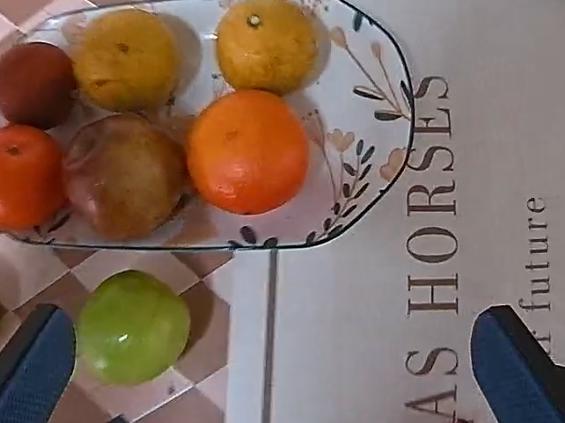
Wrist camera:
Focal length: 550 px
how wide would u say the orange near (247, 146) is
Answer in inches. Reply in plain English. For the orange near (247, 146), the width is 2.4 inches.
